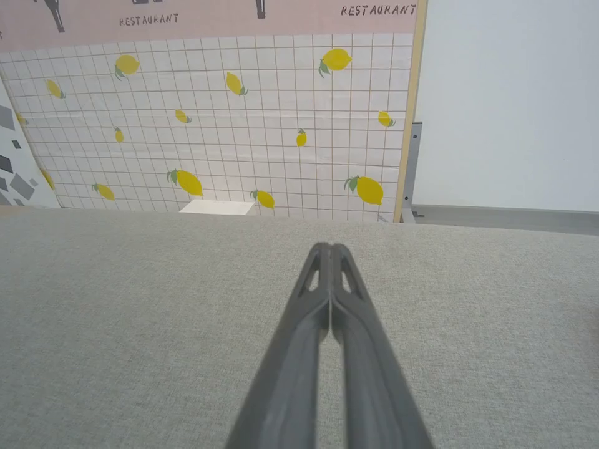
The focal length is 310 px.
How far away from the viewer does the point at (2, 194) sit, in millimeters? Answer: around 1291 mm
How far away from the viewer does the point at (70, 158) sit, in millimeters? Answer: around 1117 mm
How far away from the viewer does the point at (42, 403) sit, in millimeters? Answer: around 226 mm
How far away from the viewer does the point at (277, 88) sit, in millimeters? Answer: around 850 mm
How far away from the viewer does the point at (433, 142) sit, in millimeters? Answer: around 984 mm
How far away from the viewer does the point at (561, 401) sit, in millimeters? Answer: around 194 mm
